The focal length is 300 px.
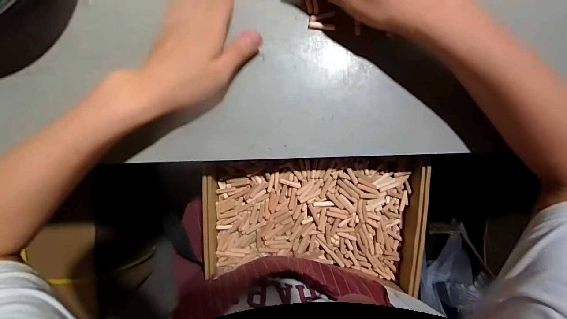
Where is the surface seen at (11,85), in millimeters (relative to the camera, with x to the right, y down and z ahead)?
(-305, -83, 338)

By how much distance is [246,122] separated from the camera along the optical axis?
0.340 metres

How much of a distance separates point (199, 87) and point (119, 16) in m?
0.148

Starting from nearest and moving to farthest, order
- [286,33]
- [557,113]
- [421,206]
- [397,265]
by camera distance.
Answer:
[557,113]
[286,33]
[421,206]
[397,265]

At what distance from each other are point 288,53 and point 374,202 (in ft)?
0.739

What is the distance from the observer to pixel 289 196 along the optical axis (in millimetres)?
399

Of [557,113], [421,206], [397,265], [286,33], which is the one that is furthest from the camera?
[397,265]

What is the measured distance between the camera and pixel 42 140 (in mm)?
270

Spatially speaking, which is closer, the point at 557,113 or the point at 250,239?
the point at 557,113

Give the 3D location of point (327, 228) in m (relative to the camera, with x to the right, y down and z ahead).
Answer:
(0.059, 0.092, 0.405)

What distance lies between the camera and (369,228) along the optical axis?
420 millimetres

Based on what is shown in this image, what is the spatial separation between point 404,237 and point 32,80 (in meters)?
0.504

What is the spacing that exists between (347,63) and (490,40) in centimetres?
13.2

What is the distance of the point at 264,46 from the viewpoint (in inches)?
13.01

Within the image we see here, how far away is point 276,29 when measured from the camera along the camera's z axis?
332 millimetres

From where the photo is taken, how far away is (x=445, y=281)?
2.493 ft

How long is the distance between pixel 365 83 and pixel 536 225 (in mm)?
212

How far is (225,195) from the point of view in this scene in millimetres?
430

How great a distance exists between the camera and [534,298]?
0.793ft

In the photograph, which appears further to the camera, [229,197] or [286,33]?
[229,197]

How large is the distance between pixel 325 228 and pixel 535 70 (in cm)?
27.6

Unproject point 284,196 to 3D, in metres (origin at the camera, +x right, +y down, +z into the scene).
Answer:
(0.001, 0.050, 0.404)
